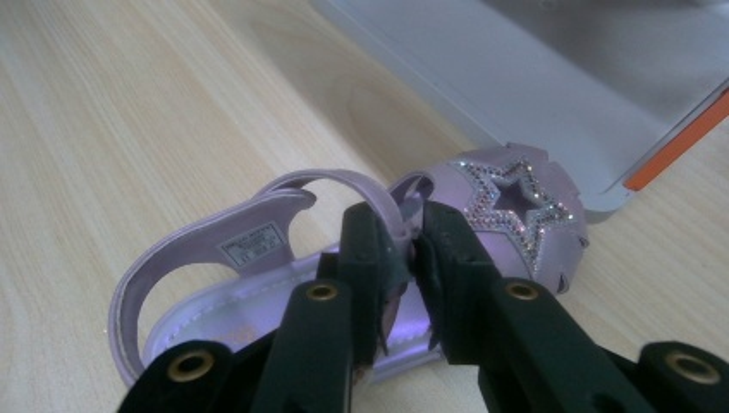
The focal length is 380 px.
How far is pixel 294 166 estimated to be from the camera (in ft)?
0.608

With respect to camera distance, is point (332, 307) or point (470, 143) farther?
point (470, 143)

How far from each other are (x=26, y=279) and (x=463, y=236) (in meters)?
0.175

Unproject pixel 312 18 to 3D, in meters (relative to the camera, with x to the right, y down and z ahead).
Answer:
(-0.034, -0.123, 0.243)

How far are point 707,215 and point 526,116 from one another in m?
0.100

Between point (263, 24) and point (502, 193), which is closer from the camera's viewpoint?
point (502, 193)

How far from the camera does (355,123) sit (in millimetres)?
201

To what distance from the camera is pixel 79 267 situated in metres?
0.155

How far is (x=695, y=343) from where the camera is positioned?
0.502 ft

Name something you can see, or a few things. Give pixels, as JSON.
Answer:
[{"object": "small white label", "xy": [251, 243]}, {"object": "lilac sandal", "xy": [310, 274]}]

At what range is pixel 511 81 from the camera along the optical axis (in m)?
0.213

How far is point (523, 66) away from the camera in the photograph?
220mm

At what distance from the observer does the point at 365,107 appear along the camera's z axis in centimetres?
20.7

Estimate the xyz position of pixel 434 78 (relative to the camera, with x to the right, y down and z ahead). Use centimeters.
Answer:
(3.9, -7.2, 20.9)

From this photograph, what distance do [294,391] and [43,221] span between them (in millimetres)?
176

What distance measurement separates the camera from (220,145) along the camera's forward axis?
189 millimetres

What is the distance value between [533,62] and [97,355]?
26.0cm

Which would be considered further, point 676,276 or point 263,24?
point 263,24
